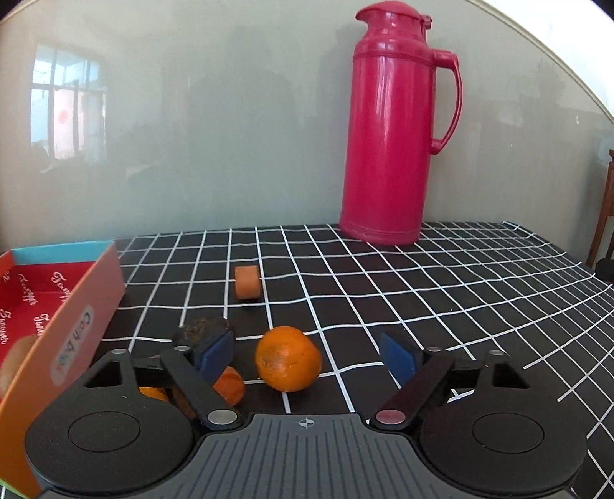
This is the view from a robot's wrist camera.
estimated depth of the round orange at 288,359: 6.3 inches
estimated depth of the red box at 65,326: 5.4 inches
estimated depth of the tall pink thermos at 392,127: 13.7 inches
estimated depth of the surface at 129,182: 15.5 inches
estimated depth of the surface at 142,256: 13.4 inches
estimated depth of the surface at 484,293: 11.6 inches
